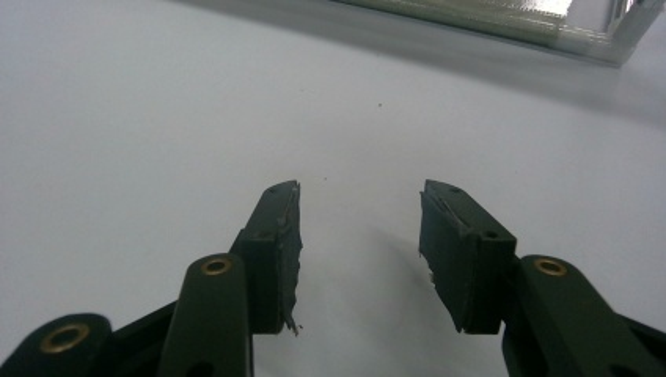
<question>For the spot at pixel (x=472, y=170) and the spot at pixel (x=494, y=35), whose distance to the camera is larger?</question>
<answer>The spot at pixel (x=494, y=35).</answer>
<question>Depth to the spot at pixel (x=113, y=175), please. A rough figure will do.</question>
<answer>152 millimetres.</answer>
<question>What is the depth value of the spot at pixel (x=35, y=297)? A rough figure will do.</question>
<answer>122 millimetres.</answer>
